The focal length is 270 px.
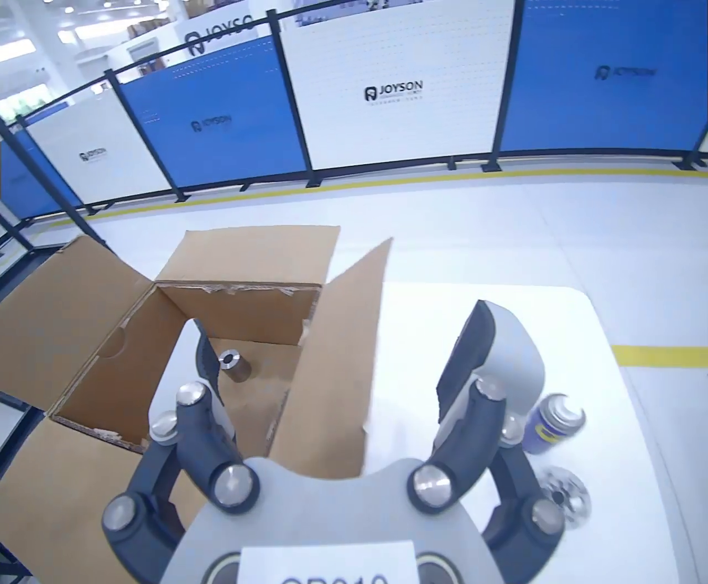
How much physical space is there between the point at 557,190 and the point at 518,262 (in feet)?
2.82

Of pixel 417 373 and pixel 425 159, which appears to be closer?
pixel 417 373

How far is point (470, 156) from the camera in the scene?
6.850 feet

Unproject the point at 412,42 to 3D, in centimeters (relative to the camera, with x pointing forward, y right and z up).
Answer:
(162.2, 44.1, 161.1)

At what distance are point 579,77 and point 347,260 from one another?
1.99 metres

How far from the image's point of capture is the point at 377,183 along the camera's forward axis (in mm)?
2219

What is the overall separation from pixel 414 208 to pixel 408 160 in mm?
581

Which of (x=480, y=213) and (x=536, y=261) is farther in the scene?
(x=480, y=213)

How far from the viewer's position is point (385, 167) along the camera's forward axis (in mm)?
2267

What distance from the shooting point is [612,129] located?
1.75 metres

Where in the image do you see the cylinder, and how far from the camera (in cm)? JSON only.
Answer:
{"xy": [236, 365], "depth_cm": 43.2}

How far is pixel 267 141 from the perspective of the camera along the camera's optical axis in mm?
2237

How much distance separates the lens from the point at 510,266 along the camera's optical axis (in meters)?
1.38

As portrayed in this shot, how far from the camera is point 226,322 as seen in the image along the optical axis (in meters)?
0.47

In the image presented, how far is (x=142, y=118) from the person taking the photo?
2182mm

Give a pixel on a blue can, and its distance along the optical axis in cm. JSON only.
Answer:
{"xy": [547, 427], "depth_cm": 27.4}

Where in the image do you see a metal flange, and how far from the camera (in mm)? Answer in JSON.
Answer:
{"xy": [564, 493], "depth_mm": 252}

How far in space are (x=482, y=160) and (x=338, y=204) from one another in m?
1.25

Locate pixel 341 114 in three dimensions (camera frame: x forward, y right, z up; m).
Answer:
(2.016, -0.035, 1.354)

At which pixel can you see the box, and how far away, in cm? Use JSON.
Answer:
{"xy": [83, 308], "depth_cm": 35.2}

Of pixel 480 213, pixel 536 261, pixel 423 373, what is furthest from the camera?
pixel 480 213
